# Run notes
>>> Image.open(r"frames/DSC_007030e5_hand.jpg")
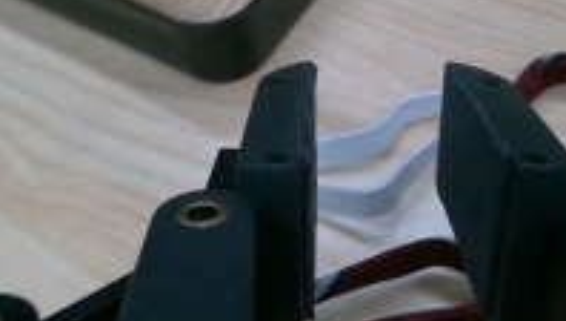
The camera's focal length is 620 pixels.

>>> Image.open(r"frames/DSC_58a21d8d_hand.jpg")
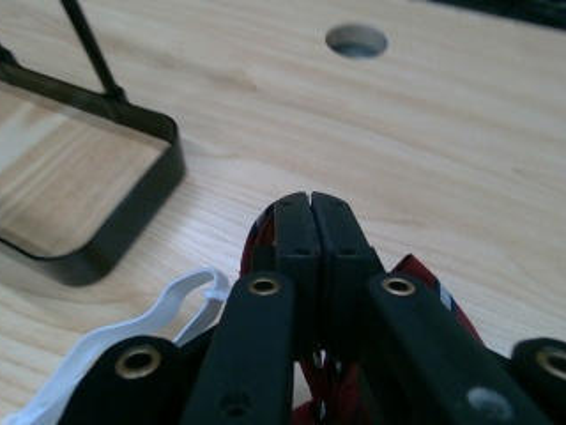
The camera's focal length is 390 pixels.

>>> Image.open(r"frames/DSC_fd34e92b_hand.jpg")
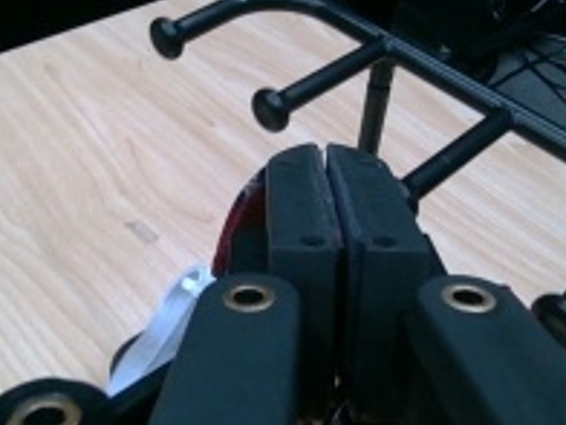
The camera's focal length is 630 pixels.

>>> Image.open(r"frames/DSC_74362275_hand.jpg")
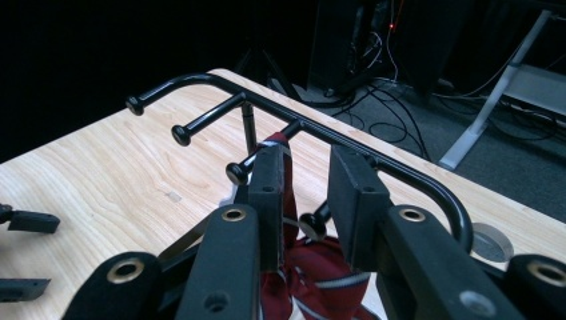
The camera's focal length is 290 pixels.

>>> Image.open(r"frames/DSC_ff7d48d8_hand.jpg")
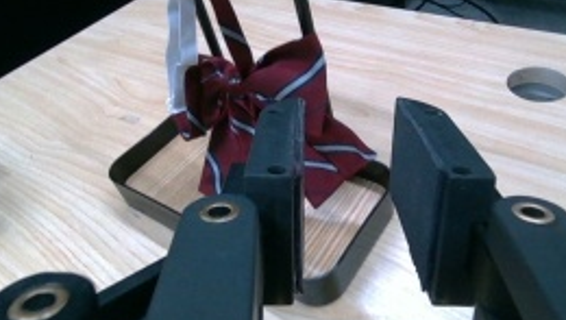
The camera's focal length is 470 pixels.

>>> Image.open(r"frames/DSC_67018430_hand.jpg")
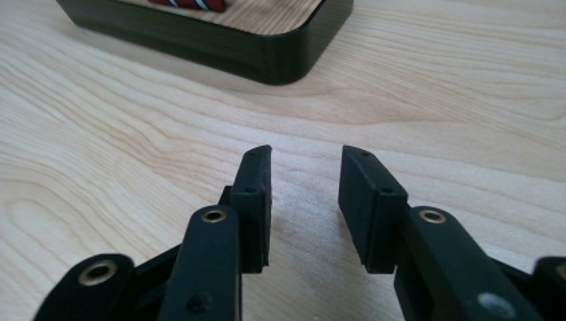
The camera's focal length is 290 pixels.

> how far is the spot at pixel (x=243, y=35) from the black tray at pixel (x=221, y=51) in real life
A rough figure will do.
2 cm
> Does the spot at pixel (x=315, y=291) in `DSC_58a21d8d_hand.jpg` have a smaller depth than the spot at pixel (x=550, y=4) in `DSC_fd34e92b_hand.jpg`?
Yes
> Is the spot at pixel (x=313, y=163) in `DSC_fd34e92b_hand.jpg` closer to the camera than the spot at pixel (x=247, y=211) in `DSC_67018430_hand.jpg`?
No
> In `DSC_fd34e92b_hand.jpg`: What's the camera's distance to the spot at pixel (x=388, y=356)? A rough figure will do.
8 cm
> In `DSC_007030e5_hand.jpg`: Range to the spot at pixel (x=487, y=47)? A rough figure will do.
21 cm
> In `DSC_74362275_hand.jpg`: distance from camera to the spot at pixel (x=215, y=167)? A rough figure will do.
40 cm
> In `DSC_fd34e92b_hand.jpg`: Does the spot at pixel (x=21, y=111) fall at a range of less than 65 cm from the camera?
Yes
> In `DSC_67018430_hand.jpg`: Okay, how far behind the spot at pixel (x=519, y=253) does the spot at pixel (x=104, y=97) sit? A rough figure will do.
7 cm
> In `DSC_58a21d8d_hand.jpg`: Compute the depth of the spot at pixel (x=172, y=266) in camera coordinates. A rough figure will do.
19 cm
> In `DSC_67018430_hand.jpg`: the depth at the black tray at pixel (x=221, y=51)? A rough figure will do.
15 cm
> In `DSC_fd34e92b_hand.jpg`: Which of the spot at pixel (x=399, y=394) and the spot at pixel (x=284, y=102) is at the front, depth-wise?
The spot at pixel (x=399, y=394)
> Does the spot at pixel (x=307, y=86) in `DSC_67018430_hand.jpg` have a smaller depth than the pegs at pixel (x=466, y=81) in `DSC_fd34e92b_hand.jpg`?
Yes
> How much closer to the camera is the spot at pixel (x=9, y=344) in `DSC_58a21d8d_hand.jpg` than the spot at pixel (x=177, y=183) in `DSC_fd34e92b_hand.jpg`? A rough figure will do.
24 cm
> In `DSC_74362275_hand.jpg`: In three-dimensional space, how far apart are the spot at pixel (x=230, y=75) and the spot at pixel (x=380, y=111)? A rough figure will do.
127 cm
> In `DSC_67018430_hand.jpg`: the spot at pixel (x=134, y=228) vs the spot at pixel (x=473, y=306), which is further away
The spot at pixel (x=134, y=228)
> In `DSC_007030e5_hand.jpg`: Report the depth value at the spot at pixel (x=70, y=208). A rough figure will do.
20 cm
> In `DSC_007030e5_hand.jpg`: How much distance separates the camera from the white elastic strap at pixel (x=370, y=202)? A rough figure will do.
18 cm
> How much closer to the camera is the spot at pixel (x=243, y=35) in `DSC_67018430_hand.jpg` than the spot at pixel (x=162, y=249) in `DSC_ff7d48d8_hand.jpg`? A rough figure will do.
20 cm
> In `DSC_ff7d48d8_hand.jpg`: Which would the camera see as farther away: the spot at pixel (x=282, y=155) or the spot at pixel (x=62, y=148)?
The spot at pixel (x=62, y=148)
